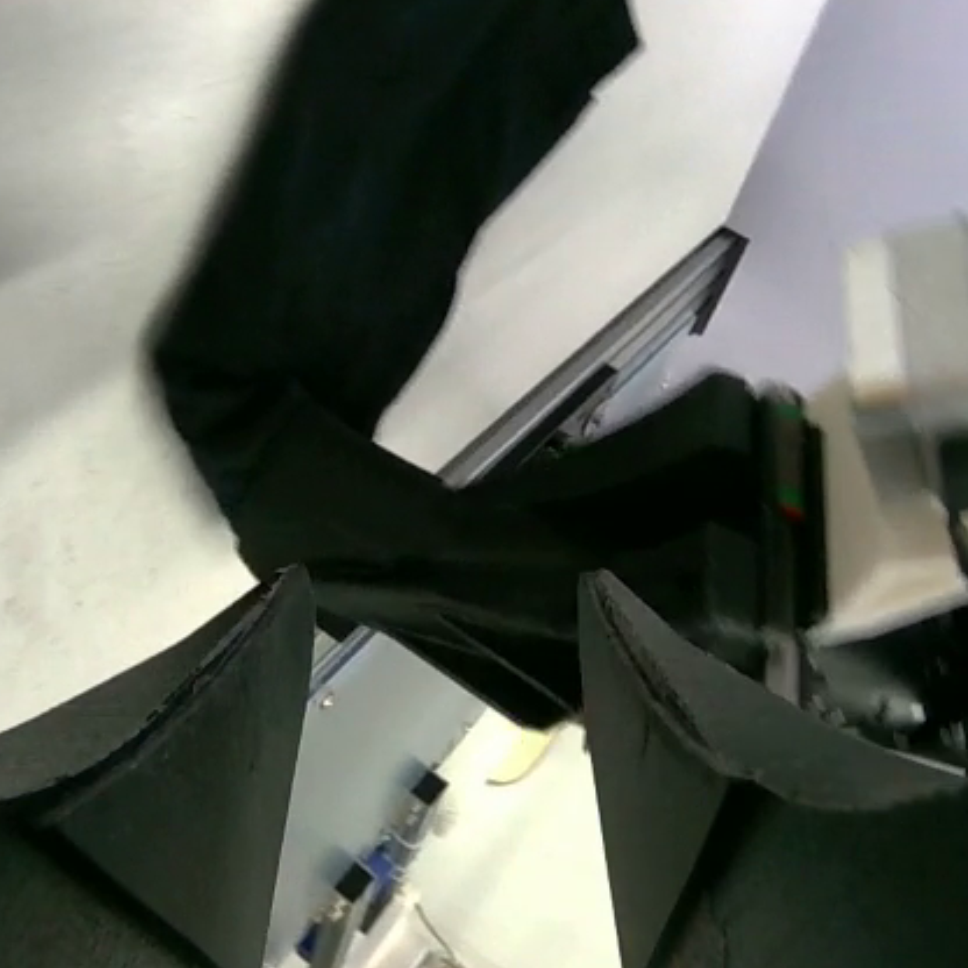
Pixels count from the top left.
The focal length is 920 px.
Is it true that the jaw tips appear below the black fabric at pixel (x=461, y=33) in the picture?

yes

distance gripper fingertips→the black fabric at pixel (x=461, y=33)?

14.9 cm

